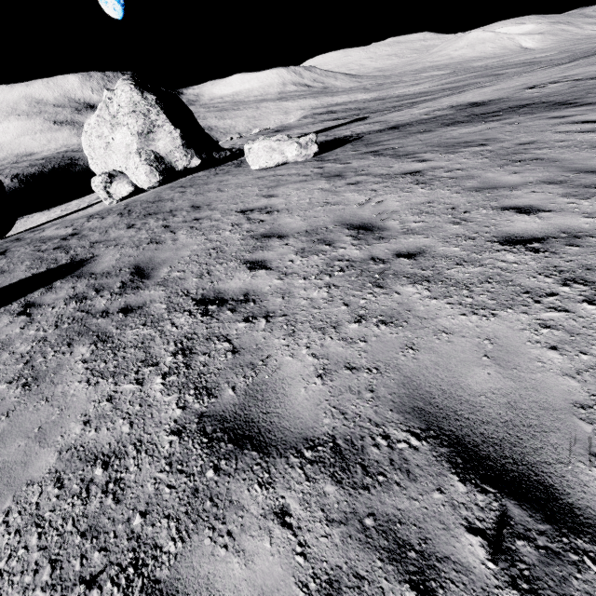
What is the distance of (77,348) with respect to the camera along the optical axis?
152 inches

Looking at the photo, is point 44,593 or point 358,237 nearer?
point 44,593

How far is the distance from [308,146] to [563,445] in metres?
12.8

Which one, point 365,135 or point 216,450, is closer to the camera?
point 216,450

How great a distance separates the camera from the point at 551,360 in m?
2.31

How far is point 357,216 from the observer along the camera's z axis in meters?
5.64

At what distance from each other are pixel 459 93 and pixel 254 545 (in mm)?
29159

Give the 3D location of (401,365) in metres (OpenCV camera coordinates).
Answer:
(0.90, 0.58, 2.57)

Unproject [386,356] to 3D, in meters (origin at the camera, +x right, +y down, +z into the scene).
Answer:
(0.80, 0.53, 2.69)

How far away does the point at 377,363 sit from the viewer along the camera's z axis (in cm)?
264

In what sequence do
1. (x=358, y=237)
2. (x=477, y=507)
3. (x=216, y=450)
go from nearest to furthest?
(x=477, y=507) < (x=216, y=450) < (x=358, y=237)

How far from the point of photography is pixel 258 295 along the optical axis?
13.2 ft

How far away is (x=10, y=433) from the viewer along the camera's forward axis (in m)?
2.87

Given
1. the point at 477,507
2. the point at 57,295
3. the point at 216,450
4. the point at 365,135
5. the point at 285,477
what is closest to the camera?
the point at 477,507

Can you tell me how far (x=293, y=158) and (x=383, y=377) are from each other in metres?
11.8

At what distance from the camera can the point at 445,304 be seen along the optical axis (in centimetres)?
308

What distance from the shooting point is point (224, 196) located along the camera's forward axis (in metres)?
9.51

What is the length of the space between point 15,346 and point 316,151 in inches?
459

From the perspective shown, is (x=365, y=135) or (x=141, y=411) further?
(x=365, y=135)

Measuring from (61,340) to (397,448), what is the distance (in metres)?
4.47

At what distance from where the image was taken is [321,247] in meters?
4.86

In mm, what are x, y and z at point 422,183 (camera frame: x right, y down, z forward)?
(2648, -2430, 6348)

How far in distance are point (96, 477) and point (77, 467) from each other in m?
0.24
